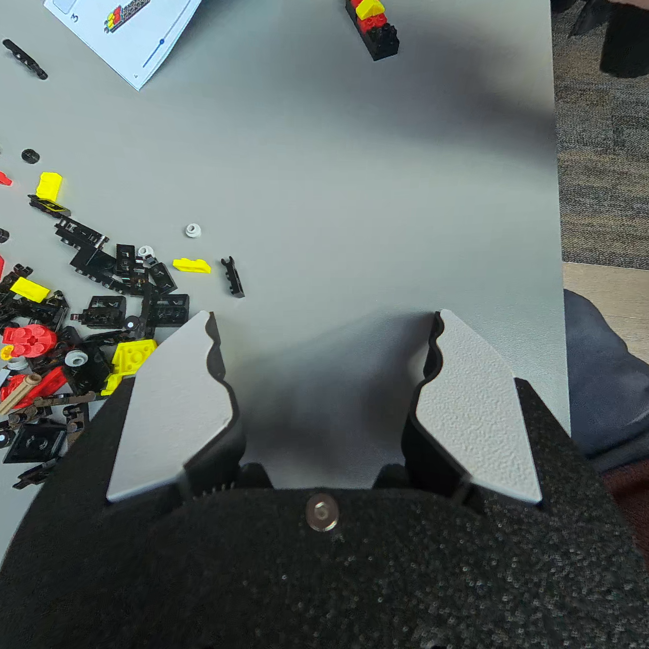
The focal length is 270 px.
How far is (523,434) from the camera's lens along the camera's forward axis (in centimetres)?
6.7

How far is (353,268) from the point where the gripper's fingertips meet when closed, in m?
0.03

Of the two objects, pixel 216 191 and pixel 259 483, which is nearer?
pixel 259 483

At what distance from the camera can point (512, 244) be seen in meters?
0.15

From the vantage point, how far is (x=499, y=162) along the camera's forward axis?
0.16 metres

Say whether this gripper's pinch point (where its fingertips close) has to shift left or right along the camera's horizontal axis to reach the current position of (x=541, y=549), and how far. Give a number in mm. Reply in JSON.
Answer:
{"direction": "right", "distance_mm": 39}

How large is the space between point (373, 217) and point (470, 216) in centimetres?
5.4

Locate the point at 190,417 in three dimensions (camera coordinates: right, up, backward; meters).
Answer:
(-0.035, -0.024, -0.071)

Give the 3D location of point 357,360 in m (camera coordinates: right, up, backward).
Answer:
(0.016, -0.018, -0.137)

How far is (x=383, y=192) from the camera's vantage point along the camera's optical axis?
0.15 metres

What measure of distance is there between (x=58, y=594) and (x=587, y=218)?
4.446 ft

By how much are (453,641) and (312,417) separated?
98mm

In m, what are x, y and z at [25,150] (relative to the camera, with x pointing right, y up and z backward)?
(-0.172, 0.100, -0.157)

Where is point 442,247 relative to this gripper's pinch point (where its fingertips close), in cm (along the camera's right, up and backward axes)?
(6.5, 3.2, -0.5)

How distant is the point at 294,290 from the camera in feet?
0.47

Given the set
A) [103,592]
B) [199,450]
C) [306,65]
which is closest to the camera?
[103,592]

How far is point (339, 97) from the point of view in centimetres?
16.8

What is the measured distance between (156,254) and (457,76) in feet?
0.69

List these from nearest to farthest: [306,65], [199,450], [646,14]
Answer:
[199,450] < [646,14] < [306,65]

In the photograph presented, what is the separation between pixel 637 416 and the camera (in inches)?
9.28

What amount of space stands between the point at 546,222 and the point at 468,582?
0.579ft

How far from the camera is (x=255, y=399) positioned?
0.438 ft

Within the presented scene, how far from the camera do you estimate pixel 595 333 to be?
10.29 inches

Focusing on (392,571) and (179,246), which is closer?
(392,571)

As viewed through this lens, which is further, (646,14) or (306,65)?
(306,65)

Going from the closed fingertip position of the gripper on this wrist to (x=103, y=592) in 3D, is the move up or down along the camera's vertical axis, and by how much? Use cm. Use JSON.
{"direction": "down", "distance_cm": 4.9}

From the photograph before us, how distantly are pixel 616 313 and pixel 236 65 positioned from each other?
47.30 inches
